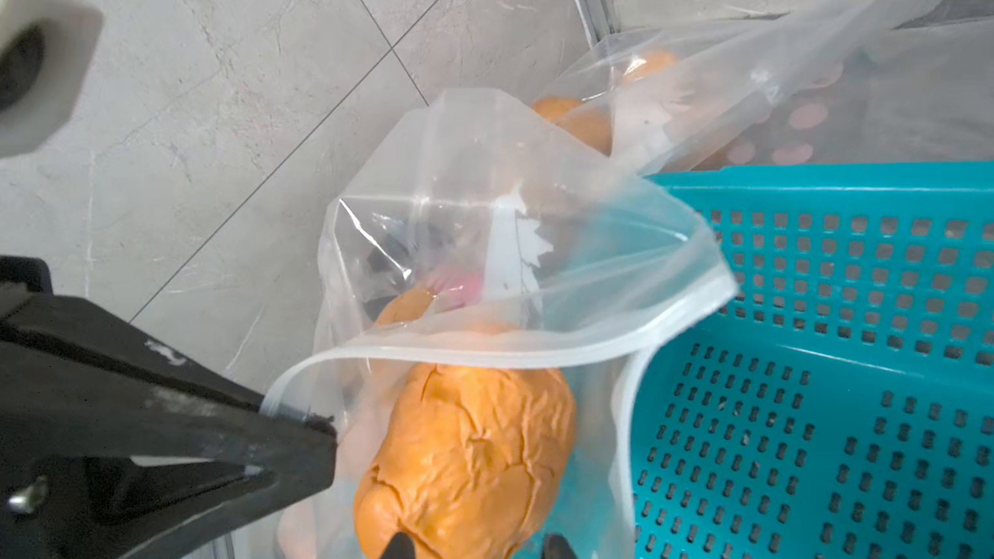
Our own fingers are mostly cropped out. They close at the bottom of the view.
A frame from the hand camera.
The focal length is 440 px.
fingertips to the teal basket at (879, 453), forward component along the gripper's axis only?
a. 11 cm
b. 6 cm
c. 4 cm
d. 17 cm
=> a
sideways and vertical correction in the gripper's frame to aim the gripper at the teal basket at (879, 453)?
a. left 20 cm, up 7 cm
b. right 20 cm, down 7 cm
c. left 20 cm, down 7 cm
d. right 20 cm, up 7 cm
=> b
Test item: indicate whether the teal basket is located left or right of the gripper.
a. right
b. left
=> a
